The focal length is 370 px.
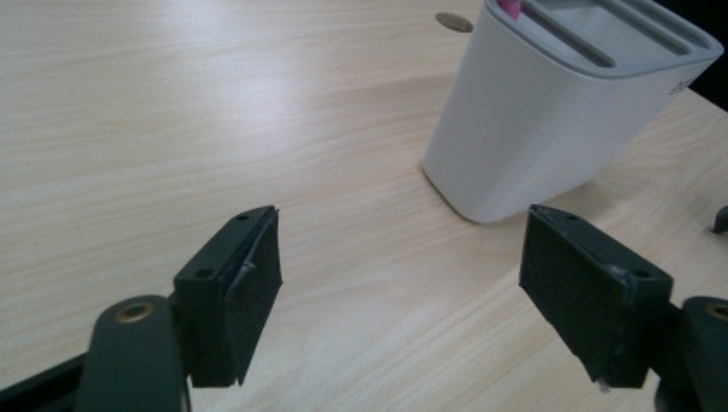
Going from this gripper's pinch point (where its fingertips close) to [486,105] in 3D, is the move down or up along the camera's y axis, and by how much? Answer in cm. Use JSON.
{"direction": "up", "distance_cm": 5.9}

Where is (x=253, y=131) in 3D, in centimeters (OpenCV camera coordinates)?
(-7.4, -5.0, 24.9)

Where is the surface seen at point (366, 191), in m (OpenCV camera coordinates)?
(0.001, -0.009, 0.236)

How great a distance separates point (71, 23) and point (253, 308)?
1.067 ft

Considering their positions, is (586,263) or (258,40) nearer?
(586,263)

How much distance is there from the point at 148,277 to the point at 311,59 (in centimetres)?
22.5

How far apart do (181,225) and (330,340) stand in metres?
0.10

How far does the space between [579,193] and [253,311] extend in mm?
278

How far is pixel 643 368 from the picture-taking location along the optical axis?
69 millimetres

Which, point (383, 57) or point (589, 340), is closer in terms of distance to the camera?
point (589, 340)

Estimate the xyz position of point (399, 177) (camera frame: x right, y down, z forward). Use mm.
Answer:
(23, -19, 250)

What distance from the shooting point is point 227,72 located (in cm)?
28.3

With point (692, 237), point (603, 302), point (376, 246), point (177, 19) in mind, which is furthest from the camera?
point (177, 19)

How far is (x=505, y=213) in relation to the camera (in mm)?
228

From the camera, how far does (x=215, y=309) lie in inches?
2.63

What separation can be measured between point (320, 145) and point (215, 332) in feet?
0.65

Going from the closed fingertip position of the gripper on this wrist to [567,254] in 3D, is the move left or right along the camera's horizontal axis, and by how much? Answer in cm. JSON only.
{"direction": "right", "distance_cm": 3.4}

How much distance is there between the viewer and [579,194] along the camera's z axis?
0.922 feet

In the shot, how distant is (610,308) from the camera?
69 millimetres

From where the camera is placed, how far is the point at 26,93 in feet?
0.75

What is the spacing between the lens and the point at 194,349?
0.07 m

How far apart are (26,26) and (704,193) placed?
21.93 inches

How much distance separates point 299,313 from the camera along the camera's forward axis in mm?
178

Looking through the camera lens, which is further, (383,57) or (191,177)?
(383,57)

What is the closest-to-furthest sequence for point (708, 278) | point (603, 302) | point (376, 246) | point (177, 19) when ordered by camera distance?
point (603, 302) < point (376, 246) < point (708, 278) < point (177, 19)

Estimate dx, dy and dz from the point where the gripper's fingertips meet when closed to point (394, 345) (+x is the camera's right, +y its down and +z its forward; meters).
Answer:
(0.005, 0.059, 0.065)

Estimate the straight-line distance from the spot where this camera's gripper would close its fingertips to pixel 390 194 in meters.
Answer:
0.13
